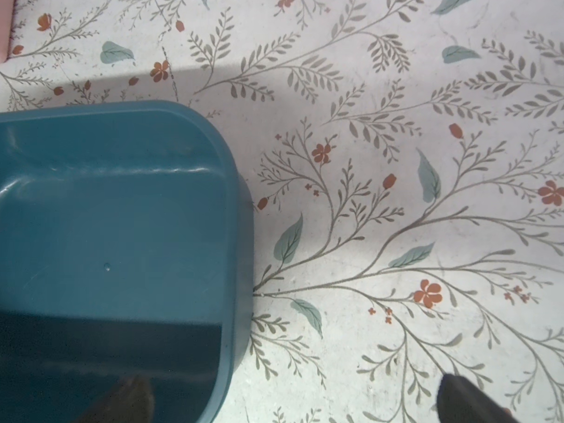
Give the lateral move that would center the gripper on the teal storage box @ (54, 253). Measure in metres. Format: JSON Use signs: + is right.
Answer:
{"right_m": -0.187}
How far away along the pointing direction is the teal storage box from the gripper fingertips? Measure in metres. Format: JSON
Answer:
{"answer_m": 0.139}
